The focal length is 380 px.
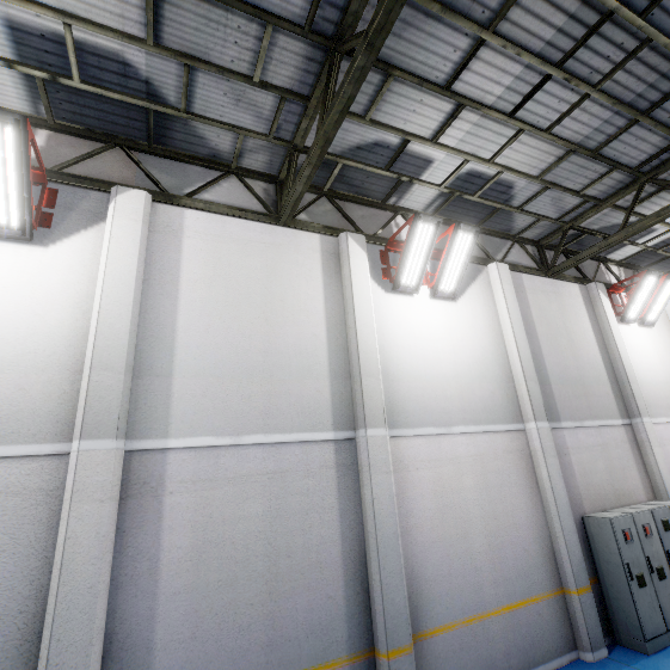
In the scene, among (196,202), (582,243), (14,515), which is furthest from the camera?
(582,243)

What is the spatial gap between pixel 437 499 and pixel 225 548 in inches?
143

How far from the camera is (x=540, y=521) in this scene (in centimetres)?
753

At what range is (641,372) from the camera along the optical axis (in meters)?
10.7

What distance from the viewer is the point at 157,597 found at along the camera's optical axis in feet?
15.7

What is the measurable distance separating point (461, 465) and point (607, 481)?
166 inches

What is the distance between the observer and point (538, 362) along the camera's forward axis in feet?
29.7

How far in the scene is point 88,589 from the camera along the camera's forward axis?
4.39 m

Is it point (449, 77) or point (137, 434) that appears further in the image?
point (449, 77)

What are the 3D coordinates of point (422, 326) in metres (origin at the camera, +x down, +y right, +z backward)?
(-0.18, 1.83, -7.96)

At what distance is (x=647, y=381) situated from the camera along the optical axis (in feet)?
35.1

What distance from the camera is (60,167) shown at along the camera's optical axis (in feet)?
19.8

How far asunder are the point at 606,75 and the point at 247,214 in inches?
253

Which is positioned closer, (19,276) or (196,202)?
(19,276)

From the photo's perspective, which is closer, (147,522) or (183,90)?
(147,522)

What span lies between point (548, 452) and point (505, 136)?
638 centimetres

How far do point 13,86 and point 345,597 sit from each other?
893 centimetres

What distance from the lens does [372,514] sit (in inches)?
236

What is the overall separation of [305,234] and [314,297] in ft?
4.47

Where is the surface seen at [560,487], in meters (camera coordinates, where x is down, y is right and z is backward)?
(3.11, 4.60, -7.72)

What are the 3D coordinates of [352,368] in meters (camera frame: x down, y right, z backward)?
(0.59, 0.33, -6.81)

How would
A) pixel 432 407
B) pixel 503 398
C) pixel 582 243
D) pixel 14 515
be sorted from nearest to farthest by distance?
pixel 14 515 < pixel 432 407 < pixel 503 398 < pixel 582 243

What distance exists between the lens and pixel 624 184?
28.4ft
